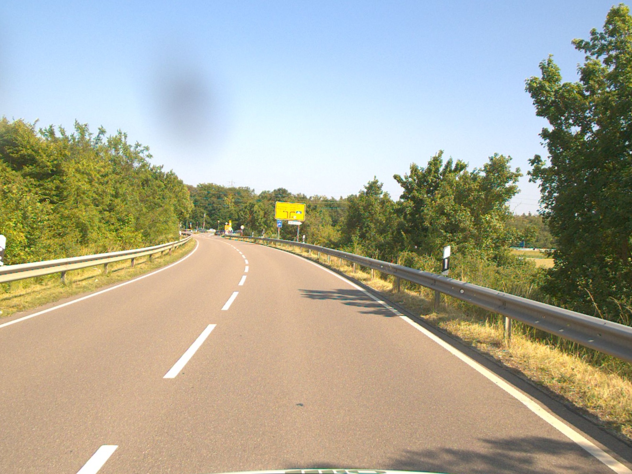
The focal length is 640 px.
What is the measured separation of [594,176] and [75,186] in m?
19.2

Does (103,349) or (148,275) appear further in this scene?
(148,275)

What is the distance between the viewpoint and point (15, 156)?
76.8ft

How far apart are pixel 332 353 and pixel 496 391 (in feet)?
8.11

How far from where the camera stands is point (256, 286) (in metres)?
17.6

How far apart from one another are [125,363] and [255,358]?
1519mm

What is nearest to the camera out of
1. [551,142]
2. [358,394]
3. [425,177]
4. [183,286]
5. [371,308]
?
[358,394]

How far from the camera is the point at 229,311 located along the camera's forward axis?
12207 millimetres

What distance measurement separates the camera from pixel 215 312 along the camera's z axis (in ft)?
39.6

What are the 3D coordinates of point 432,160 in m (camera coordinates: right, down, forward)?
(5.63, -3.53, 31.01)

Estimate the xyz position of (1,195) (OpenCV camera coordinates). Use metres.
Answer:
(-10.22, -1.28, 20.52)

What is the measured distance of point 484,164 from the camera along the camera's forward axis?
24341 mm

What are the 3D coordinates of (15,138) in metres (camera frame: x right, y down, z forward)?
(-11.08, -3.46, 23.29)

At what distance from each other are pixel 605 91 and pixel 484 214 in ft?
45.5

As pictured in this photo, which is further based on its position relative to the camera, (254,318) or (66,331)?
(254,318)

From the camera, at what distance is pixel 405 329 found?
10.3 metres

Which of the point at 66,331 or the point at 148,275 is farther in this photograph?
the point at 148,275

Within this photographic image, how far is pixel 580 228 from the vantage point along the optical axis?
12337 mm

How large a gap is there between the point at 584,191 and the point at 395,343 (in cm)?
565

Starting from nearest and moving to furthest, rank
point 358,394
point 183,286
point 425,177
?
point 358,394 < point 183,286 < point 425,177

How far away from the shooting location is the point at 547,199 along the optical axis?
1272 cm

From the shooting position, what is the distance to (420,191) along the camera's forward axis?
31.6 m

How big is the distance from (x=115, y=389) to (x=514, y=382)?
13.2 ft
